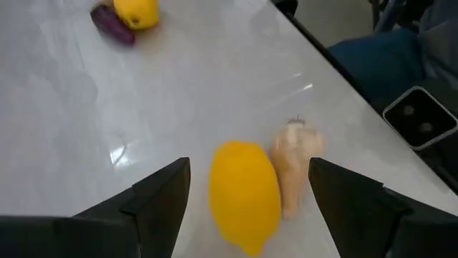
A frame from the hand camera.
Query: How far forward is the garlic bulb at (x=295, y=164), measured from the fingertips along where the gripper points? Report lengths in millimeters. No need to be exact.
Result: approximately 37 millimetres
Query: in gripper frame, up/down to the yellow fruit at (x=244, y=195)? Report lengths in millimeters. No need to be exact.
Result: 20 millimetres down
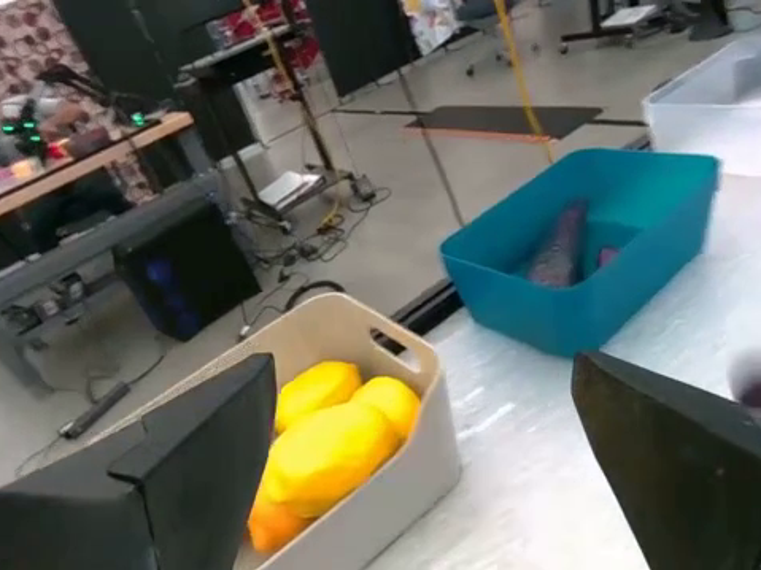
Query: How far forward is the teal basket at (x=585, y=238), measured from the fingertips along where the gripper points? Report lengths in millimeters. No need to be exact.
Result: approximately 329 millimetres
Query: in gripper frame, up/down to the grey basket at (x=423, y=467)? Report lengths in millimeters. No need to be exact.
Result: 124 millimetres down
